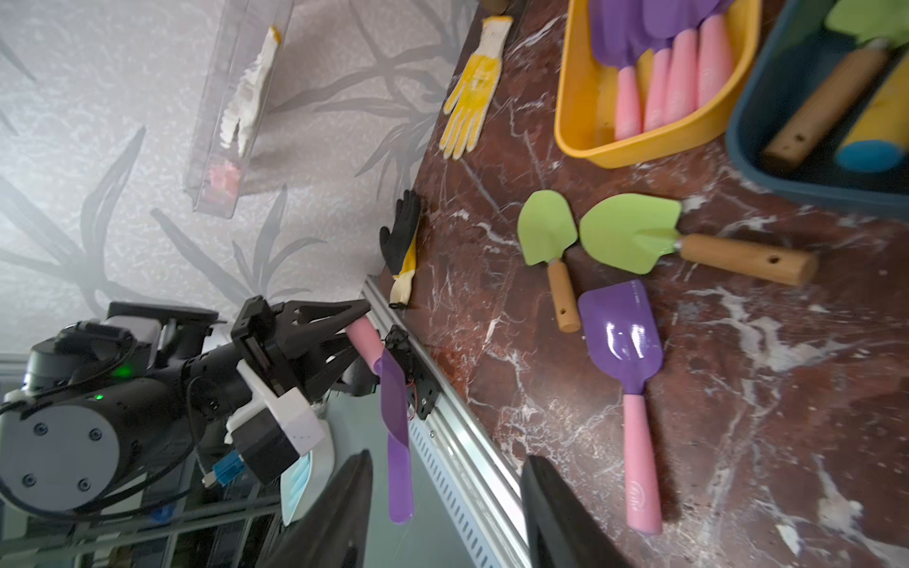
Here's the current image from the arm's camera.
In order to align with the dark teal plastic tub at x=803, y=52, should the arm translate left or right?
right
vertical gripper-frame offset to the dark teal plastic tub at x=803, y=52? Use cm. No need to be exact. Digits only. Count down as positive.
-13
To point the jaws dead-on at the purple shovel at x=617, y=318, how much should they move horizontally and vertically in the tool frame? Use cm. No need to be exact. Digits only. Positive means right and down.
17, 8
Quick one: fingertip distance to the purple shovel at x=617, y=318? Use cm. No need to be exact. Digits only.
29
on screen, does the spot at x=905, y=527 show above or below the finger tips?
below
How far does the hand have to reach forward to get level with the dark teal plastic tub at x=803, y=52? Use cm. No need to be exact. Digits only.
22
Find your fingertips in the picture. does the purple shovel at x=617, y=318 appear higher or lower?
higher
